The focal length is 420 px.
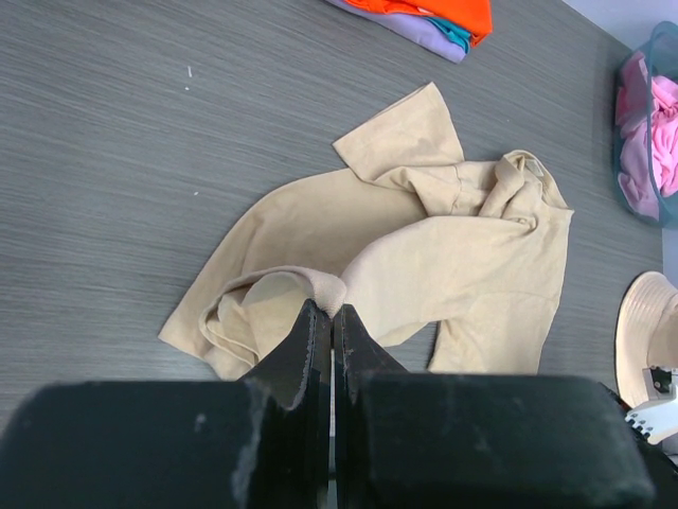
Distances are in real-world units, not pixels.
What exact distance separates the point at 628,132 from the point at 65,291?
2.726 ft

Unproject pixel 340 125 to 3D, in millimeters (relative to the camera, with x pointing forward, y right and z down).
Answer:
(466, 1, -147)

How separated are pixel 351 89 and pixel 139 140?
23.9cm

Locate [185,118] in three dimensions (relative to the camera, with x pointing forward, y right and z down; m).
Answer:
(0.388, -0.144, -0.130)

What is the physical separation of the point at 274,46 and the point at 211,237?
21.7cm

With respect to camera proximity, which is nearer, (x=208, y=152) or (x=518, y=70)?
(x=208, y=152)

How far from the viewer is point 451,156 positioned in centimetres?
53.2

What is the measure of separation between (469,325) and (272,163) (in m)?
0.31

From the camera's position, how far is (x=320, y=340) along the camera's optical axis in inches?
3.94

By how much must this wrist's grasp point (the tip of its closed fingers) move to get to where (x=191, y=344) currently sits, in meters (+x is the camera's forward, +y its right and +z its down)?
(0.218, -0.129, 0.059)

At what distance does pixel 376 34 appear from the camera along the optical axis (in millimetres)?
505

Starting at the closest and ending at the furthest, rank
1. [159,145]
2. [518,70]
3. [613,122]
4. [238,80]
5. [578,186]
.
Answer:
1. [159,145]
2. [238,80]
3. [518,70]
4. [578,186]
5. [613,122]

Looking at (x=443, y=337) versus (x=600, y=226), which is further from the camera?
(x=600, y=226)

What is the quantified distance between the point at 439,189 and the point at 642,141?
438mm

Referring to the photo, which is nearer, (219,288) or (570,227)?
(219,288)

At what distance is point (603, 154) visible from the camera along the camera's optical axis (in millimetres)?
708

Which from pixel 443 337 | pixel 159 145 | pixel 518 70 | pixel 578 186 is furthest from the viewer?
pixel 578 186

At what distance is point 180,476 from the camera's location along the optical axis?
29 mm

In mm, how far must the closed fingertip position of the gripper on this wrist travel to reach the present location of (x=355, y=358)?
62

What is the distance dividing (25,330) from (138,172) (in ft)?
0.50

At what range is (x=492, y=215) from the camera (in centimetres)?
52.1

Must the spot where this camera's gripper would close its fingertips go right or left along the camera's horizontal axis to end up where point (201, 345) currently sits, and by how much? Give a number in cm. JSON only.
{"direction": "left", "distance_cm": 12.0}

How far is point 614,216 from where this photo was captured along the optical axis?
2.313 ft

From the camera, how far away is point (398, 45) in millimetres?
519

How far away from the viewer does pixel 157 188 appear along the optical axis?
370 mm

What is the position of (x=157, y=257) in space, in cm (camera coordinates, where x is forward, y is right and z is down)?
(36.5, -16.1, 0.0)

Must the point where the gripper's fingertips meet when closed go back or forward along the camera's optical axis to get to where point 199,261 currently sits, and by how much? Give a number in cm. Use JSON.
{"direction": "forward", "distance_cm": 23.2}
